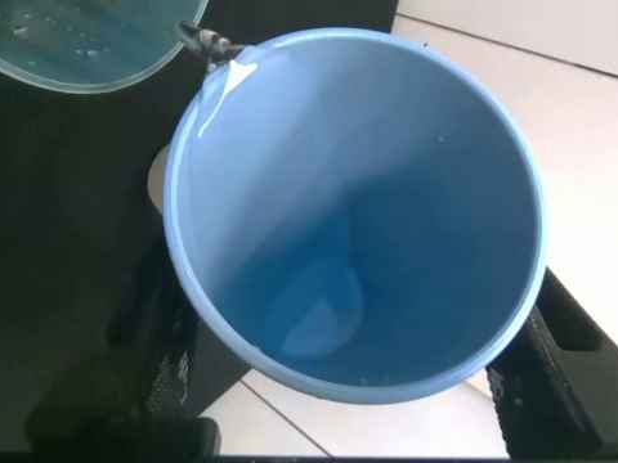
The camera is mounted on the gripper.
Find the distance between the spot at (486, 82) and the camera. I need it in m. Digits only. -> 0.414
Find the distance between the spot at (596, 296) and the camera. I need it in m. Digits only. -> 0.441
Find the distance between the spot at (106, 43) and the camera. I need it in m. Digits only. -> 0.120
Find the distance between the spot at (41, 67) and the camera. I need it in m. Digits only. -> 0.101
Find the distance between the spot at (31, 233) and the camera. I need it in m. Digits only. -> 0.210
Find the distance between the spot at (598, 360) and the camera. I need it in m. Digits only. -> 0.075
